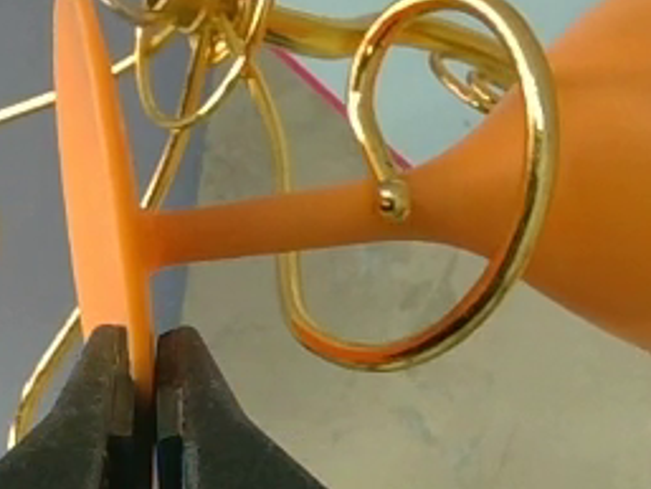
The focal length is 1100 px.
Query: Need depth of point (x=649, y=193) from the camera. Round it. Write numbers in words.
Result: fifteen centimetres
Query: How far off is point (x=110, y=381) from whoever took this picture? Round it. Write numbers in words.
Result: twelve centimetres
Query: Give an estimate of the distance between point (x=642, y=34) and point (x=639, y=307). Round it. Write numbers in words.
Result: four centimetres
Query: Who is nearer to the camera, point (x=333, y=282) or point (x=642, y=34)?
Result: point (x=642, y=34)
Query: As seen in the photo, which lies farther from the camera: point (x=639, y=307) or point (x=604, y=482)?
Result: point (x=604, y=482)
